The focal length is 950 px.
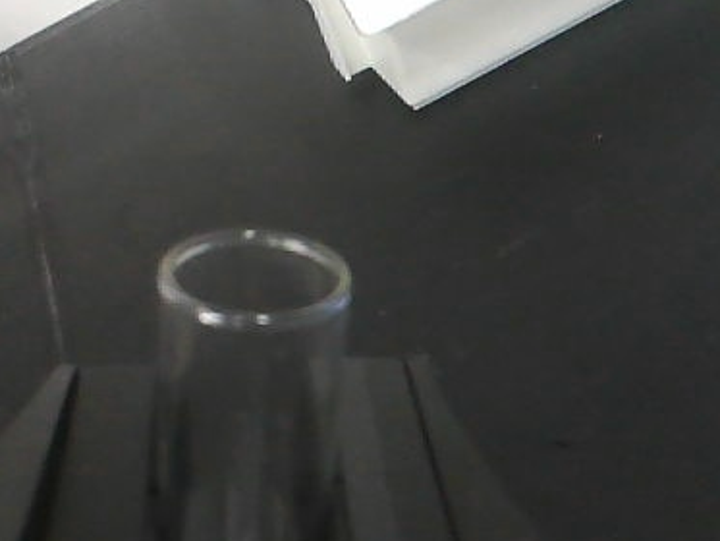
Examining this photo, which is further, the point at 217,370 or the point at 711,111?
the point at 711,111

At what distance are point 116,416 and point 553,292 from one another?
207mm

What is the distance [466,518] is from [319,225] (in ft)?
0.868

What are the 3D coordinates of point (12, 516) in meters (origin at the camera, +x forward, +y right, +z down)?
(0.080, -0.029, 0.021)

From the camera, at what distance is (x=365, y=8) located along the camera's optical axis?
0.321 meters

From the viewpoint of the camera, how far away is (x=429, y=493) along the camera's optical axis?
9.2cm

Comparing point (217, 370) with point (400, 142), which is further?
point (400, 142)

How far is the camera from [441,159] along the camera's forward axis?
35.1 centimetres

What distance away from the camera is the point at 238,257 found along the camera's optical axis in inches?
4.21

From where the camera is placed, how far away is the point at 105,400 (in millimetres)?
104

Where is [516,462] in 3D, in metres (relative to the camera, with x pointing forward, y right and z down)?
(0.257, 0.039, 0.048)

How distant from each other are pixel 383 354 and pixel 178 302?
0.199 meters

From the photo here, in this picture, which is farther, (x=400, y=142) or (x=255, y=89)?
(x=255, y=89)

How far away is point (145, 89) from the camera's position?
1.536ft

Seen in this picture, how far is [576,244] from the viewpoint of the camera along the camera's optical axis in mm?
302

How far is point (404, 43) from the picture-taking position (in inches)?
13.68

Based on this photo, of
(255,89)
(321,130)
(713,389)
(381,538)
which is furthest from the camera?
(255,89)

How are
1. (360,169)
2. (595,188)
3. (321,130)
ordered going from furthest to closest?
(321,130), (360,169), (595,188)

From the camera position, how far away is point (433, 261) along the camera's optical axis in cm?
31.6

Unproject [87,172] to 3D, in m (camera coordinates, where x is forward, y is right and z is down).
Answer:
(0.432, -0.125, -0.045)

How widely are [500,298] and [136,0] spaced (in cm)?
35.3
